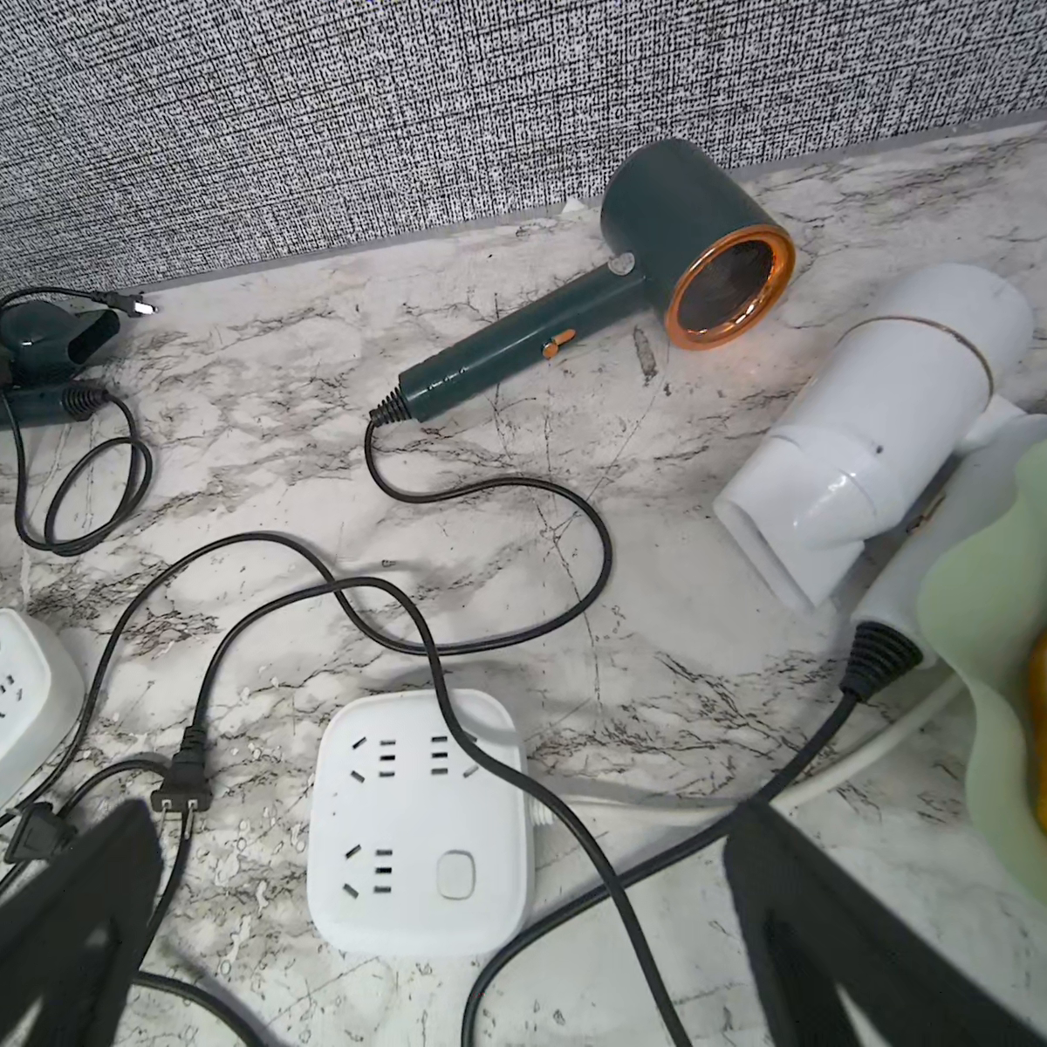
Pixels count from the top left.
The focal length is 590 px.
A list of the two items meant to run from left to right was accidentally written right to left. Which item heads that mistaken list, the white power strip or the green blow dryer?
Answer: The green blow dryer
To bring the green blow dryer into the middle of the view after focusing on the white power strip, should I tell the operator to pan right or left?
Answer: Right
